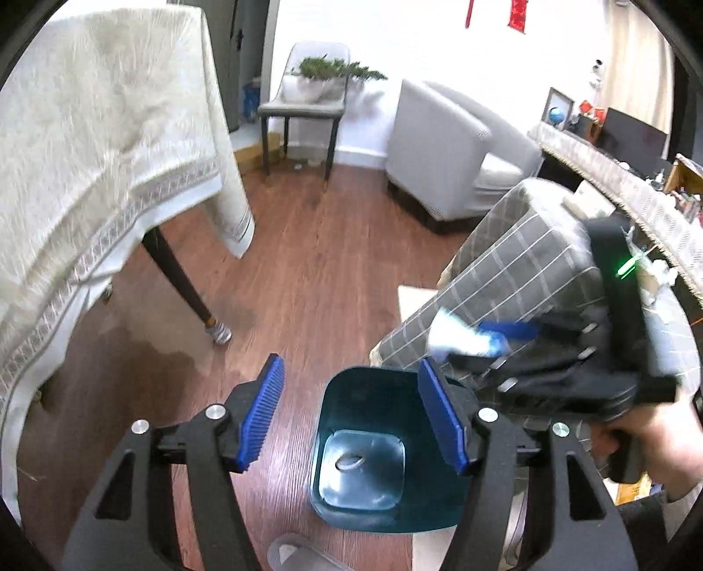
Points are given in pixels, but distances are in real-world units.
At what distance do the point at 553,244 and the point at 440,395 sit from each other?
0.252m

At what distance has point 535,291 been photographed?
0.815ft

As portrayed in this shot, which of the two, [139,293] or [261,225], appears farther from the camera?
[261,225]

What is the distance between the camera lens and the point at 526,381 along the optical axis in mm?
118

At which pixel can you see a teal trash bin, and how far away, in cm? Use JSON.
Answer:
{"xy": [377, 504], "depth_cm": 41.6}

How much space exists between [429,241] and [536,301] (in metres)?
0.898

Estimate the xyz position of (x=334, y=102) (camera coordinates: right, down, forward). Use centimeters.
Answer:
(-7.6, -97.5, 114.5)

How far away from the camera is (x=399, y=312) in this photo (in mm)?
811

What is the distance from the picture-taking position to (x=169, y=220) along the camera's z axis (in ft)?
3.272

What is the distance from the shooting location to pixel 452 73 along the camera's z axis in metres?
1.118

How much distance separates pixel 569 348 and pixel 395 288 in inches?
29.92

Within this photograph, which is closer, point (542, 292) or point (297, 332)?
point (542, 292)

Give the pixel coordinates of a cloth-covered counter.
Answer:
[101, 131]

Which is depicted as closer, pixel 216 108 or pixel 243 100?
pixel 216 108

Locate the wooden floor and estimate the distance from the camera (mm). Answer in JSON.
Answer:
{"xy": [333, 245], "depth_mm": 987}

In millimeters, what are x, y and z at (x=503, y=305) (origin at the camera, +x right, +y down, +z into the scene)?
(189, 18, 294)

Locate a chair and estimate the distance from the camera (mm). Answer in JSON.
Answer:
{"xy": [303, 110], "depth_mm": 996}

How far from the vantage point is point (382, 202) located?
4.207 feet

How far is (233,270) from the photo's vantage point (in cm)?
83.7

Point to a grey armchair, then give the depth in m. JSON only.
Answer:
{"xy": [444, 153], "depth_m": 0.913}

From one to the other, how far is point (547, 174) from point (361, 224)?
4.210 ft

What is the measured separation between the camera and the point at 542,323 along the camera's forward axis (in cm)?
17.6
